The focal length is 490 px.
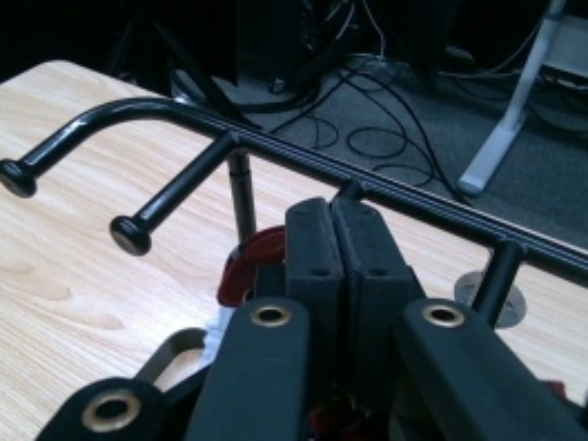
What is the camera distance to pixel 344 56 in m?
1.85

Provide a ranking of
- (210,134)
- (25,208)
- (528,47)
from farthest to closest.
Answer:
(528,47), (25,208), (210,134)

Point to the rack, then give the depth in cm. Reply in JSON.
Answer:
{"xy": [439, 214], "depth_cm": 13.2}

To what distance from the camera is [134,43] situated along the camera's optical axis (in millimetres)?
1425

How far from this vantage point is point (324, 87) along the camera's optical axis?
5.749ft

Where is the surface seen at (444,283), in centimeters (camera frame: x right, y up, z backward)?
(10.9, -4.6, -35.2)

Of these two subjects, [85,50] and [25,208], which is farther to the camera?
[85,50]

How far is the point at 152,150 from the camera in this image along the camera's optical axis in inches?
18.07

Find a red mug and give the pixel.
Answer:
(248, 266)

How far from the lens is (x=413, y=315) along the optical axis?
2.85 inches

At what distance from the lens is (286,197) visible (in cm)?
41.5

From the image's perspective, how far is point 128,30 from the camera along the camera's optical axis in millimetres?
1366

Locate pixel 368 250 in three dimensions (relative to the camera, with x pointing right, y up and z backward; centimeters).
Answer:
(1.3, -0.5, -8.8)

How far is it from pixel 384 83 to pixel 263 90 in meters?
0.44

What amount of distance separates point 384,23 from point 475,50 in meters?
0.36

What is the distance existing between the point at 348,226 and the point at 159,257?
29.4 cm

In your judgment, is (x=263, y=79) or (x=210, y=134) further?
(x=263, y=79)

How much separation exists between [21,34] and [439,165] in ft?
3.74

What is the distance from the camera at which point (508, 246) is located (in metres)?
0.12
